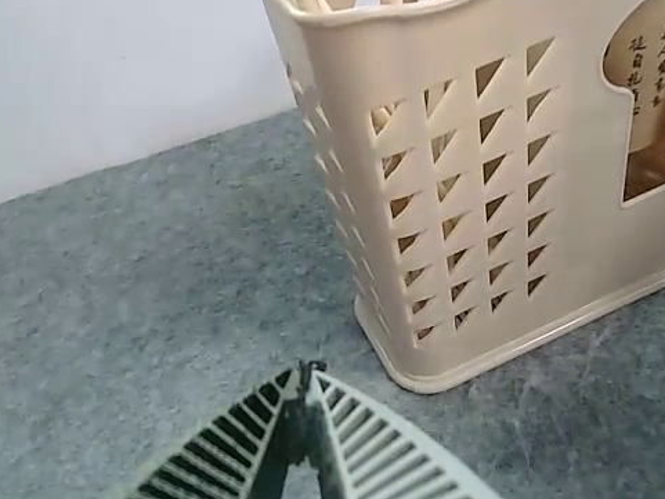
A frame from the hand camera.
Operator: I'm trying to figure out if the spot at 226,98 or the spot at 427,463 is closer to the camera. Which? Answer in a sentence.
Robot: The spot at 427,463 is in front.
Operator: Depth-wise, which is further back, the spot at 36,6 or the basket near 505,199? Answer in a sentence.
Robot: The spot at 36,6 is the more distant one.
Operator: The spot at 282,440 or the spot at 405,360: which one is nearer the camera? Answer in a sentence.
Robot: The spot at 282,440 is the nearer one.
Operator: How far from the basket near 505,199 is the spot at 577,337, in centimetres? Tell me briefly.
Robot: ~8.6 centimetres
Operator: Is the spot at 577,337 at a shallower depth than the spot at 104,39? Answer yes or no.
Robot: yes
Operator: What's the straight distance from the spot at 226,98 over to the spot at 104,39, in centimetres? Tell me briefly.
Robot: ~8.8 centimetres
Operator: Using depth, how far is the spot at 427,463 from the spot at 36,6, in centimetres? Tell me briefly.
Robot: 40.5 centimetres
